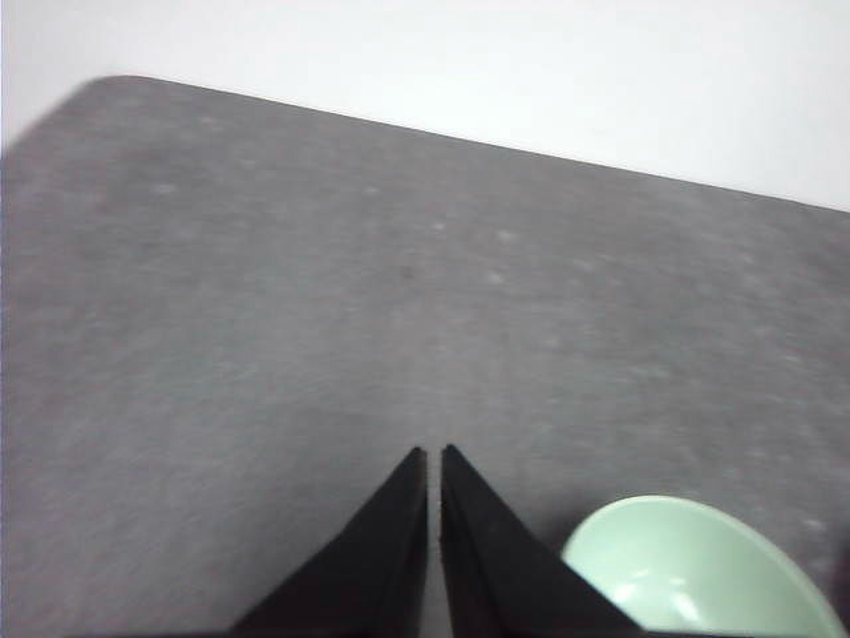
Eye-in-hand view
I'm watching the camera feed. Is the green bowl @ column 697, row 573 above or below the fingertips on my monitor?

below

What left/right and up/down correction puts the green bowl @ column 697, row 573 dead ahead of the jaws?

right by 136 millimeters, then down by 164 millimeters

